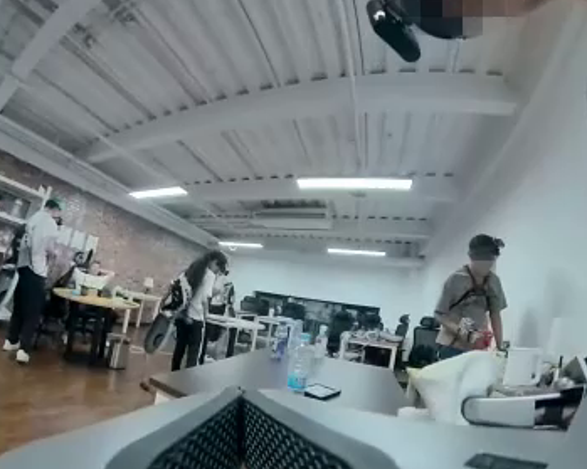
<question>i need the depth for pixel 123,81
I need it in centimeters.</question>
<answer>209.4 centimeters.</answer>
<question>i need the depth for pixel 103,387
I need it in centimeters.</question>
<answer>160.3 centimeters.</answer>
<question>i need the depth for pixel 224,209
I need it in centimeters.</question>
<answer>496.1 centimeters.</answer>
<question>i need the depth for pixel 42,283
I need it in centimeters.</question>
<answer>158.3 centimeters.</answer>
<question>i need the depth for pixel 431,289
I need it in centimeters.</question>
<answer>461.1 centimeters.</answer>
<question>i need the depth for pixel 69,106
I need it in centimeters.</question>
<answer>232.1 centimeters.</answer>
